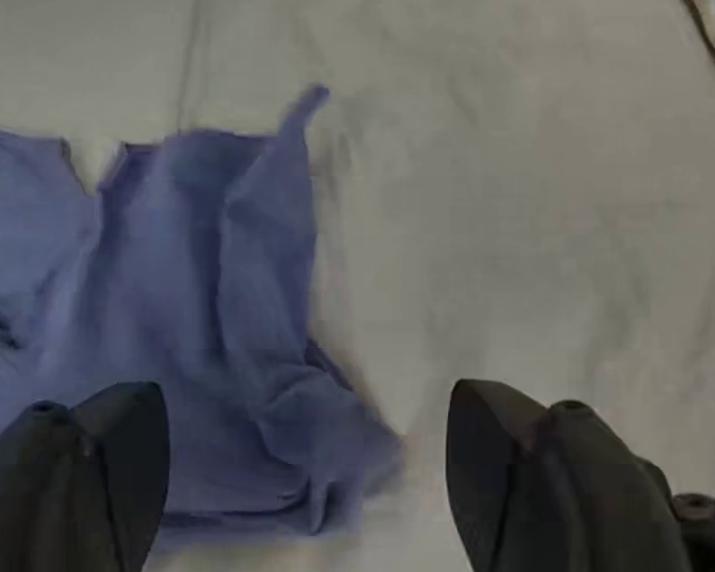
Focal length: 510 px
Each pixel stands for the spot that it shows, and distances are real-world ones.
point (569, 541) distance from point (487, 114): 236mm
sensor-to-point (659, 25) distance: 278mm
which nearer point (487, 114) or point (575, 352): Point (575, 352)
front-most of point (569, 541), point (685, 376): Point (569, 541)
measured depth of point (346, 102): 278mm
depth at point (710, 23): 261mm
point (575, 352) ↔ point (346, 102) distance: 181mm
